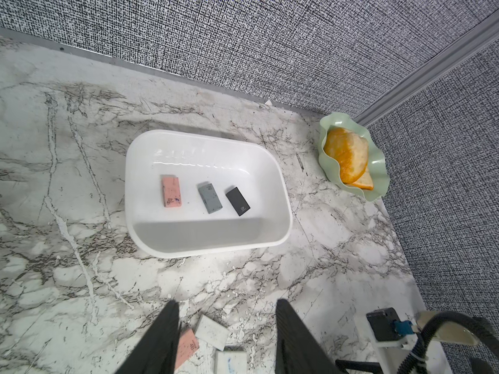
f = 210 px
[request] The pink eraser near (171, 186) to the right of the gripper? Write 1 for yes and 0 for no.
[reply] 0
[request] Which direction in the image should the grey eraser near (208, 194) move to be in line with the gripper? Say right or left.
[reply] Right.
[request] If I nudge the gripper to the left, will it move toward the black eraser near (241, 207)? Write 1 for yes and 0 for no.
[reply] 0
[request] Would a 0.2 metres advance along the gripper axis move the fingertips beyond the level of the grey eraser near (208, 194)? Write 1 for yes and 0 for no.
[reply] 0
